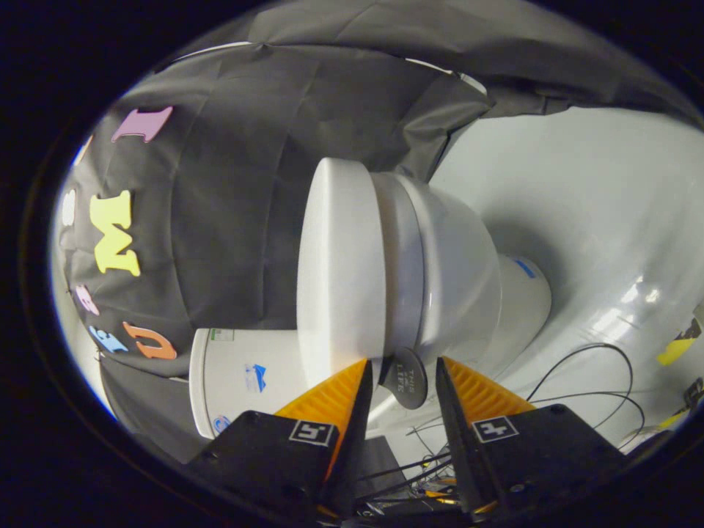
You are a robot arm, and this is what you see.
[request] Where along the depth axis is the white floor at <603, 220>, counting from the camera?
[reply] 231 mm.
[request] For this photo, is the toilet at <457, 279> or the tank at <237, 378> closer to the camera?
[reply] The toilet.
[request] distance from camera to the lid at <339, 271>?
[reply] 149 mm.
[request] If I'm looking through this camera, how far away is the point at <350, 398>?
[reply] 100 mm.
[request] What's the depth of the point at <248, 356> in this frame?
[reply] 491 mm.
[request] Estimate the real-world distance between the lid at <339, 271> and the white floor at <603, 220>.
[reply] 470 mm.
